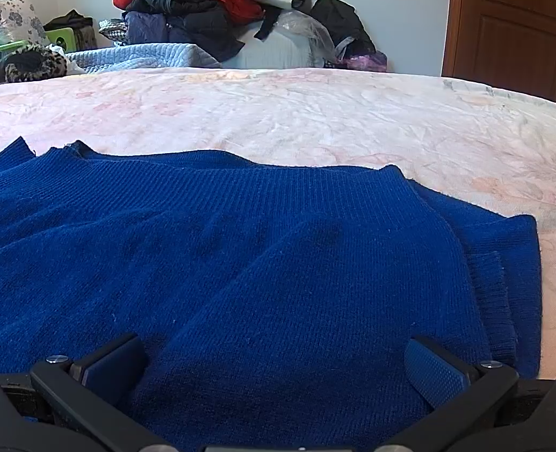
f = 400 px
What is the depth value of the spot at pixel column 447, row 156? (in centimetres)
32.3 cm

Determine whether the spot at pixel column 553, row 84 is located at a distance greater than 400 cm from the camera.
no

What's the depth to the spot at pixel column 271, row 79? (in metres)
0.547 m

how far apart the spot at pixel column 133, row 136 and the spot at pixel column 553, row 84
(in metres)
2.427 m

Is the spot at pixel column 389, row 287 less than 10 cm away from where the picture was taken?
no

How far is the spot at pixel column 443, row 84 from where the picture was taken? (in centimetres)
53.2 cm

